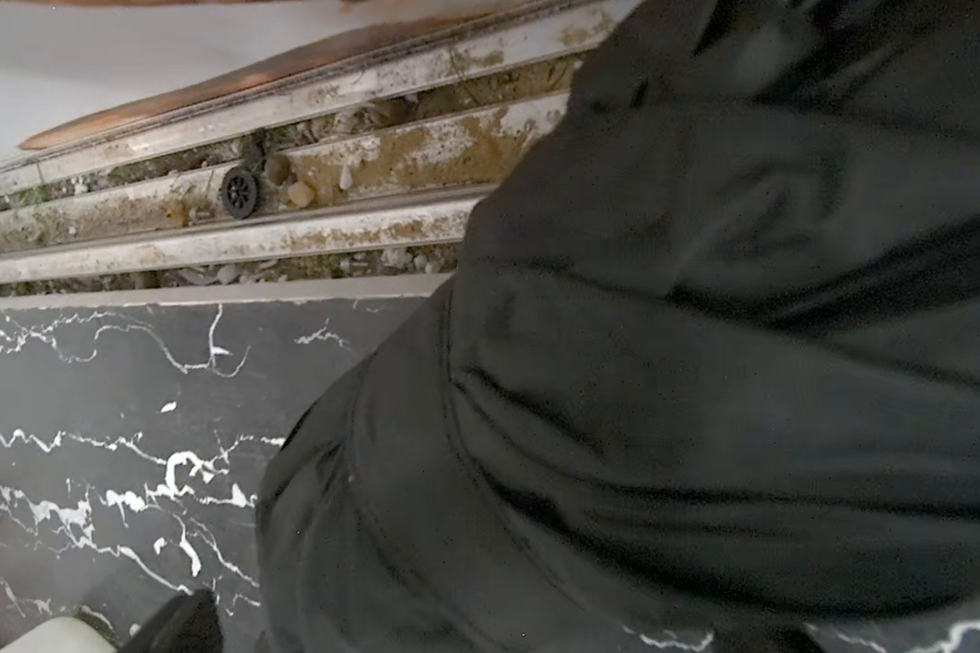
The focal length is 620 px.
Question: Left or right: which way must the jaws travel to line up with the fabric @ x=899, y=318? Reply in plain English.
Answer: To grasp the fabric @ x=899, y=318, the jaws have to slide right.

